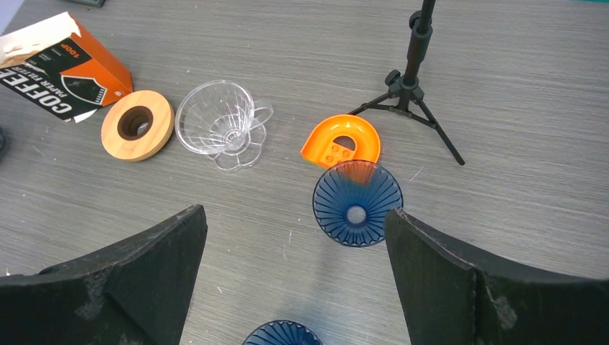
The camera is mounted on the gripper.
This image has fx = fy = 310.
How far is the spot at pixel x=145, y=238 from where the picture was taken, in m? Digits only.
0.101
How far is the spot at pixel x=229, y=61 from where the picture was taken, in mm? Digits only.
523
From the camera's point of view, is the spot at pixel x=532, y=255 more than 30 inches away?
No.
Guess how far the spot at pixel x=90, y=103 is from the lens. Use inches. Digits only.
20.4
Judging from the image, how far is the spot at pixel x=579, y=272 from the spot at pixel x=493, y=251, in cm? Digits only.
8.8
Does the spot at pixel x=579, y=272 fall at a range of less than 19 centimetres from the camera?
No.
